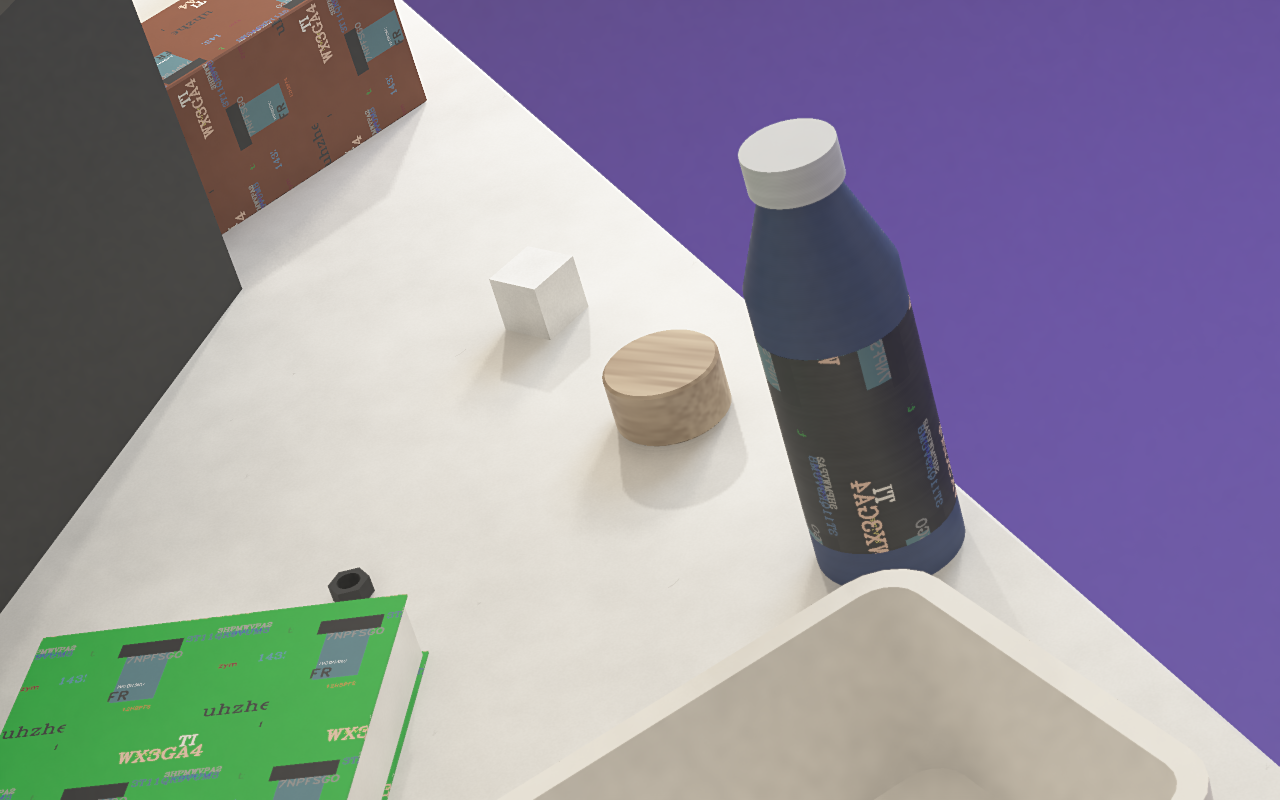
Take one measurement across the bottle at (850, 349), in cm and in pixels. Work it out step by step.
Actual size ≈ 4.8 cm
Opposite edges: (764, 371), (917, 332)
Apparent size = √((917 − 764)² + (371 − 332)²) = 158 px
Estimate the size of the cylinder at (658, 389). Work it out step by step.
Actual size ≈ 4.1 cm
Opposite edges: (610, 404), (724, 371)
Apparent size = √((724 − 610)² + (404 − 371)²) = 119 px
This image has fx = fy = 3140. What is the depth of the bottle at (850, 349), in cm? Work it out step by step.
Distance = focal length × actual size ÷ apparent size = 3140 × 4.8 ÷ 158 = 95.4 cm
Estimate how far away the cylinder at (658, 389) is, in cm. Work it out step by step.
Distance = focal length × actual size ÷ apparent size = 3140 × 4.1 ÷ 119 = 108.2 cm
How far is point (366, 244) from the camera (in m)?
1.263
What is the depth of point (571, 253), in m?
1.216
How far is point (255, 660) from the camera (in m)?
1.005
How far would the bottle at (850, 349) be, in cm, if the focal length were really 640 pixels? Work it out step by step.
Distance = focal length × actual size ÷ apparent size = 640 × 4.8 ÷ 158 = 19.4 cm
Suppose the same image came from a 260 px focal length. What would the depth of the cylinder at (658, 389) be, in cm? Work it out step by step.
Distance = focal length × actual size ÷ apparent size = 260 × 4.1 ÷ 119 = 9.0 cm
